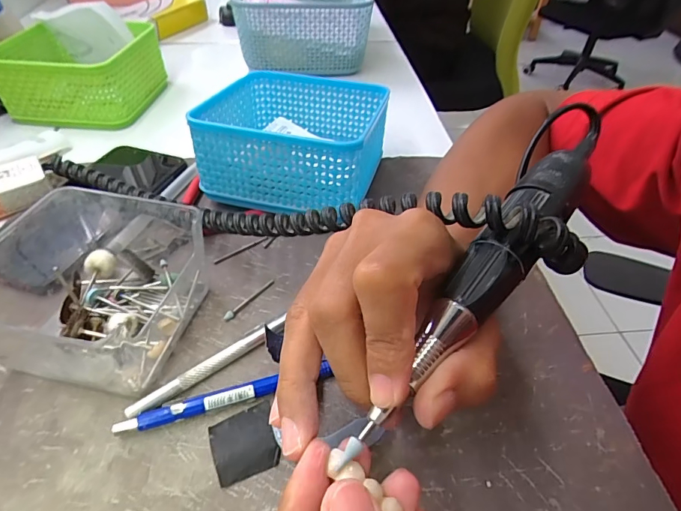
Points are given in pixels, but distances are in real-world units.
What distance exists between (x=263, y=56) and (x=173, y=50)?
0.647 ft

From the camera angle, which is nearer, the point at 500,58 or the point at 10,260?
the point at 10,260

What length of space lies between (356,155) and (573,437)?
20.4cm

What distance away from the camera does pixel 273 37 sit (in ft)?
1.593

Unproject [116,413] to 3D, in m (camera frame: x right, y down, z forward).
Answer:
(-0.115, 0.081, 0.216)

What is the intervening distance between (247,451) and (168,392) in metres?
0.053

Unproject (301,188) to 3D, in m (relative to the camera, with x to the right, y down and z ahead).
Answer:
(-0.028, -0.048, 0.299)

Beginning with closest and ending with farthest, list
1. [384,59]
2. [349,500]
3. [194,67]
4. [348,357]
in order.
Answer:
[349,500]
[348,357]
[384,59]
[194,67]

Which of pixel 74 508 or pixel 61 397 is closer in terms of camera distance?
pixel 74 508

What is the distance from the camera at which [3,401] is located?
0.724 feet

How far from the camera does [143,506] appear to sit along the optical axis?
0.616 ft

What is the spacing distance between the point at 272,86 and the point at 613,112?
0.282 metres

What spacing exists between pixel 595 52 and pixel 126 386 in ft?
9.557

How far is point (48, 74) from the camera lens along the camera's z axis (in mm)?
386

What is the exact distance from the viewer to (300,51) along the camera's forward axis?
0.499m

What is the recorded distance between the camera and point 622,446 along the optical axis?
211 mm

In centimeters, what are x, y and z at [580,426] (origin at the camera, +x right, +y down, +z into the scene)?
(12.4, 8.9, 21.8)

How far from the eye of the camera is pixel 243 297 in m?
0.274

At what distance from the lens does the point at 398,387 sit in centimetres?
14.0

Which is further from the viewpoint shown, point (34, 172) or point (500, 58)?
point (500, 58)

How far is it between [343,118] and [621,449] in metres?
0.319

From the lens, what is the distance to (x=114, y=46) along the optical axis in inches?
18.33

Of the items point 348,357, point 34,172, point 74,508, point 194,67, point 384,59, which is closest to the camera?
point 348,357
